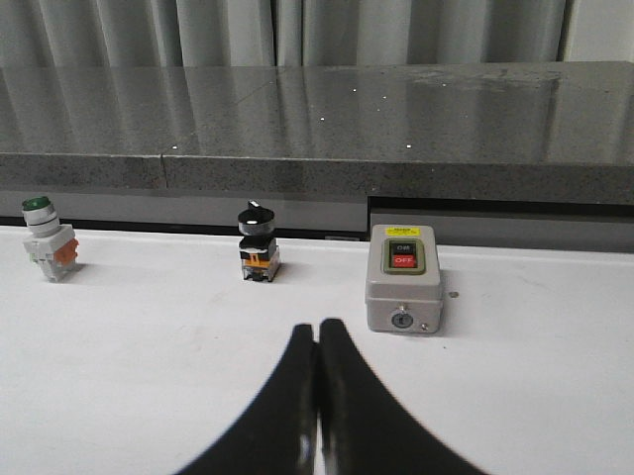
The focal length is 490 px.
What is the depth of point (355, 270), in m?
0.484
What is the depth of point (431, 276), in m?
0.378
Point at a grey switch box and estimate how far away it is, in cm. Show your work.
Location: (403, 289)
Opposite edges: (367, 279), (440, 279)
Apparent size = 440 − 367 = 73 px
True size ≈ 5.6 cm
Distance from the camera = focal length × true size ÷ apparent size = 490 × 5.6 ÷ 73 = 37.6 cm
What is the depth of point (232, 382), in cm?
35.6
